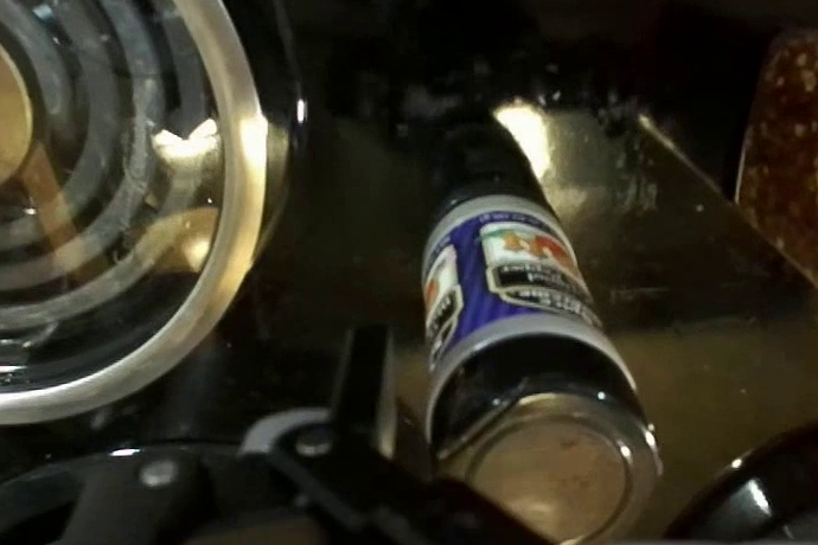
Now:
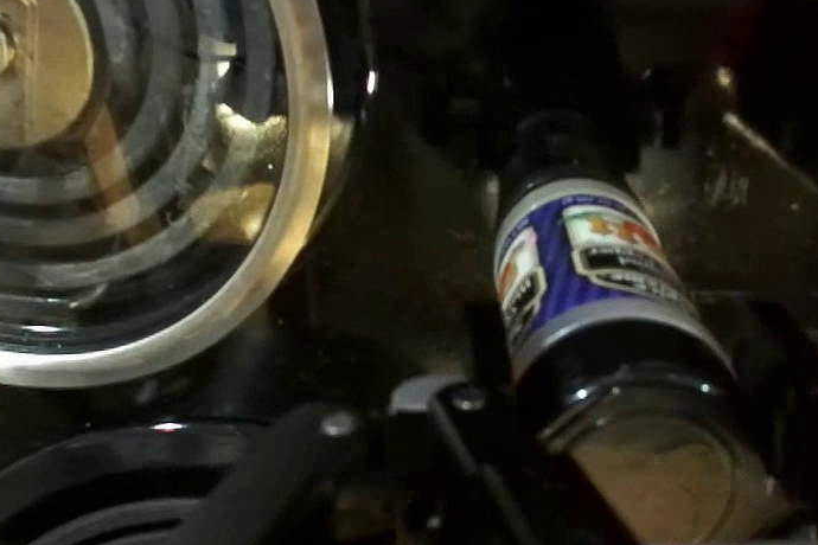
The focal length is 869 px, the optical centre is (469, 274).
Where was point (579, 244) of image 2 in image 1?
[492, 262]
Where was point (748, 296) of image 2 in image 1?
[664, 291]
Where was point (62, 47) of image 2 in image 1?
[0, 102]
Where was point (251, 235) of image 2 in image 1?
[197, 266]
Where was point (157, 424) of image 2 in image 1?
[114, 450]
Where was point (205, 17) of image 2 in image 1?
[138, 67]
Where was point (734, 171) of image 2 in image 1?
[643, 178]
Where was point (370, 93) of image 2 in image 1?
[301, 122]
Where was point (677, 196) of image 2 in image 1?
[593, 203]
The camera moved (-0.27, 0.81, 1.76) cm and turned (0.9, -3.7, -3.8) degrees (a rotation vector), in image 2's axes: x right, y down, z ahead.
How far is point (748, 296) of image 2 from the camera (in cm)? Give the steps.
Match in image 1: (664, 291)
Lens distortion: small
Without the rotation = (664, 291) rotated by (-0.9, 3.7, 3.8) degrees = (722, 320)
Disparity in x = 722 - 748 = -26 px
Pixels from centre = 722 - 469 = 253 px
Depth = (focal length * move right - pixels from centre * move ahead) / disparity = (869 * (-0.27) - 253 * 1.76) / (-26) = (-234.63 - 445.28) / (-26) = -679.91 / (-26) = 26.2 cm
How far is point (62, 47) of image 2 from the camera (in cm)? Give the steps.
Match in image 1: (0, 102)
Lens distortion: small
Without the rotation = (0, 102) rotated by (-0.9, 3.7, 3.8) degrees = (83, 93)
Disparity in y = 93 - 47 = 46 px
Pixels from centre = 93 - 274 = -181 px
Depth = (focal length * move down - pixels from centre * move ahead) / disparity = (869 * 0.81 - (-181) * 1.76) / 46 = (703.89 - (-318.56)) / 46 = 1022.45 / 46 = 22.2 cm
